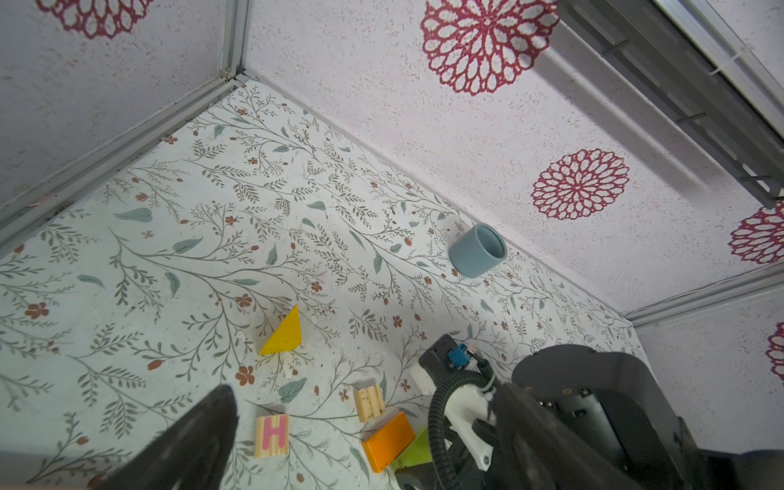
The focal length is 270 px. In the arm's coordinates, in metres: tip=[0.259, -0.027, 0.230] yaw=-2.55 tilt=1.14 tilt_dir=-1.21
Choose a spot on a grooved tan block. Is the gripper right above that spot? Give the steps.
Grooved tan block: at (368, 397)
Going straight down, the gripper lands at: (259, 435)
Error right in the picture ≈ 0.112 m
Error up in the picture ≈ 0.036 m
Picture right, in the arm's axes = (cos(yaw), sin(yaw)) = (cos(-2.55), sin(-2.55)) = (-0.830, -0.558)
Picture up, in the arm's axes = (-sin(yaw), cos(yaw)) = (0.558, -0.830)
Move = error right * picture right + error up * picture up = 0.112 * (-0.830, -0.558) + 0.036 * (0.558, -0.830) = (-0.073, -0.092) m
Goal = tip + move = (0.259, -0.027) + (-0.073, -0.092) = (0.186, -0.119) m
Length of the move = sqrt((-0.073)^2 + (-0.092)^2) = 0.117 m
Lined up (within 0.02 m)? 0.117 >= 0.02, so no
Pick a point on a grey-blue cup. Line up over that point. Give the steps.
Grey-blue cup: at (477, 252)
Going straight down, the gripper lands at: (259, 435)
Error right in the picture ≈ 0.305 m
Error up in the picture ≈ 0.249 m
Picture right, in the arm's axes = (cos(yaw), sin(yaw)) = (cos(-2.55), sin(-2.55)) = (-0.830, -0.558)
Picture up, in the arm's axes = (-sin(yaw), cos(yaw)) = (0.558, -0.830)
Move = error right * picture right + error up * picture up = 0.305 * (-0.830, -0.558) + 0.249 * (0.558, -0.830) = (-0.114, -0.377) m
Goal = tip + move = (0.259, -0.027) + (-0.114, -0.377) = (0.145, -0.404) m
Length of the move = sqrt((-0.114)^2 + (-0.377)^2) = 0.394 m
Already lined up (within 0.02 m)? 0.394 >= 0.02, so no
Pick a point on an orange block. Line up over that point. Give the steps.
Orange block: at (388, 443)
Going straight down, the gripper lands at: (259, 435)
Error right in the picture ≈ 0.135 m
Error up in the picture ≈ -0.005 m
Picture right, in the arm's axes = (cos(yaw), sin(yaw)) = (cos(-2.55), sin(-2.55)) = (-0.830, -0.558)
Picture up, in the arm's axes = (-sin(yaw), cos(yaw)) = (0.558, -0.830)
Move = error right * picture right + error up * picture up = 0.135 * (-0.830, -0.558) + (-0.005) * (0.558, -0.830) = (-0.115, -0.071) m
Goal = tip + move = (0.259, -0.027) + (-0.115, -0.071) = (0.144, -0.098) m
Length of the move = sqrt((-0.115)^2 + (-0.071)^2) = 0.135 m
Already lined up (within 0.02 m)? 0.135 >= 0.02, so no
